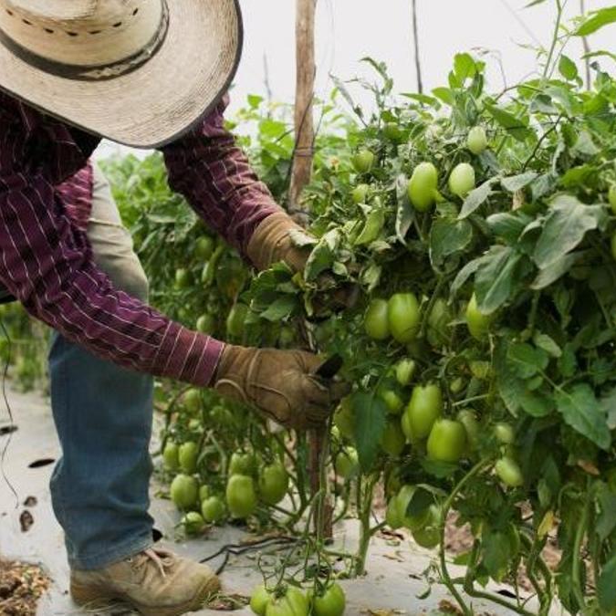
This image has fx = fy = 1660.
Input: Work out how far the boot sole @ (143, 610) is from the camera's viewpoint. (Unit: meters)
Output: The depth is 2.683 meters.
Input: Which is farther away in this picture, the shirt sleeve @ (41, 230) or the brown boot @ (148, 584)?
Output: That would be the brown boot.
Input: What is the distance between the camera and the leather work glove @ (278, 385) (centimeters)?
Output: Roughly 232.0 centimeters.
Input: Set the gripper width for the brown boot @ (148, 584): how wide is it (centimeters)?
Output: Maybe 10.6 centimeters.
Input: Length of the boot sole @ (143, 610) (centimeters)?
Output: Approximately 24.2 centimeters.
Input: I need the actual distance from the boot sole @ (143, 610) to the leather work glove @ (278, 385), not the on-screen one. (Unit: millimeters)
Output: ~576 millimeters
